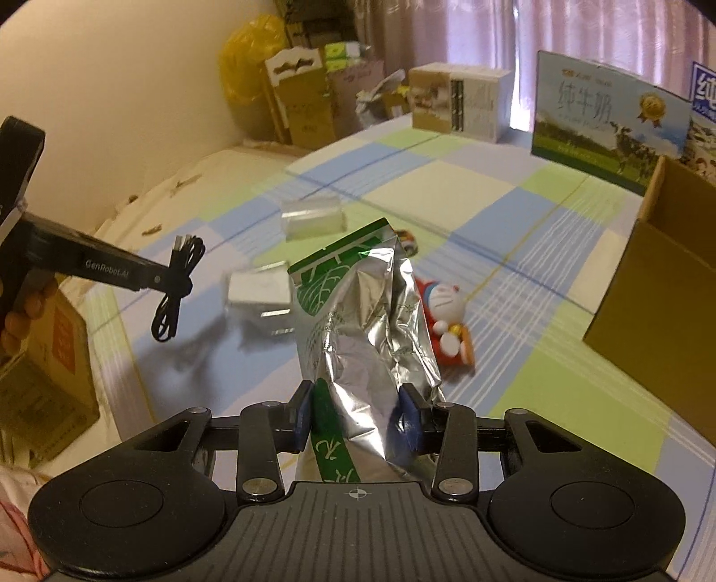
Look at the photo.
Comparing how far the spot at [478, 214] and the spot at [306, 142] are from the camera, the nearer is the spot at [478, 214].
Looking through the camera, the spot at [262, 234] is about 16.1 inches away.
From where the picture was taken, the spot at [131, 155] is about 48.9 inches away.
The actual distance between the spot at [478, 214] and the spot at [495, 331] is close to 7.2 inches.
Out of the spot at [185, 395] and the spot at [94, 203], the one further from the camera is the spot at [94, 203].
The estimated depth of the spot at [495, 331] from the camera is 10.5 inches.
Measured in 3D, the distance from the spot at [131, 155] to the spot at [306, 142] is 35.2 inches.
